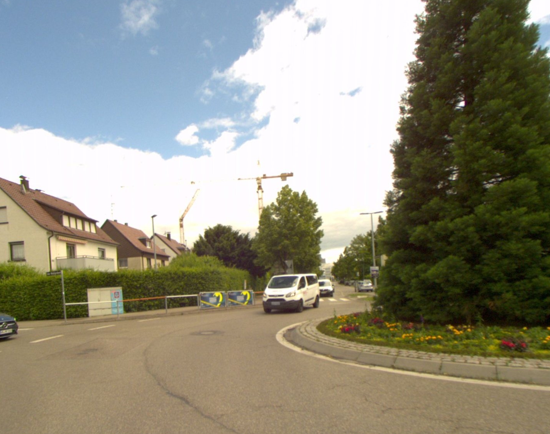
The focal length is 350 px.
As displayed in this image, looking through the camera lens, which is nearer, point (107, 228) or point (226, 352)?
point (226, 352)

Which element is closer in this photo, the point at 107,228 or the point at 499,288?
the point at 499,288

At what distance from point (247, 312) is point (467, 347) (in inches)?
518

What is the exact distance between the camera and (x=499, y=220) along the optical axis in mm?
8762

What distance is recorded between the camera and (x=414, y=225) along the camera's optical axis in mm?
10232

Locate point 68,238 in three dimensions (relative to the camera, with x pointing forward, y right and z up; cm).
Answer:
(2630, -1655, -151)

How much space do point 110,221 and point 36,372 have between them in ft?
126

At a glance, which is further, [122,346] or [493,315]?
[122,346]

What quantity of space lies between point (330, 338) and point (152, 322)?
990 cm

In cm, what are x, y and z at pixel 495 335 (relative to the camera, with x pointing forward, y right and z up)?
(788, 466, -259)

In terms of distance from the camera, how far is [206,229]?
3787cm

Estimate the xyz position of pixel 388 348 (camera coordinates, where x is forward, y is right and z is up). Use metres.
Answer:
(7.68, 2.44, -2.89)

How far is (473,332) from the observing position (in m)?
8.90

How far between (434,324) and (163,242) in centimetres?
5510

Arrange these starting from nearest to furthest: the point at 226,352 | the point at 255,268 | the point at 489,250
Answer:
the point at 226,352 → the point at 489,250 → the point at 255,268

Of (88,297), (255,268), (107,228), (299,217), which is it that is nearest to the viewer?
(88,297)

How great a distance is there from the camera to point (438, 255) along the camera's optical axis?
31.6 ft

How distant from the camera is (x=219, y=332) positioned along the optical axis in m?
11.6

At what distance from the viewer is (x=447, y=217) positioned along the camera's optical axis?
9.45 m

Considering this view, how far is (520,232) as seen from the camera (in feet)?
27.8

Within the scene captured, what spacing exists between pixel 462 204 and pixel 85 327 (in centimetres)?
1532

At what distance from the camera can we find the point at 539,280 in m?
8.44

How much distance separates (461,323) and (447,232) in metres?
2.81
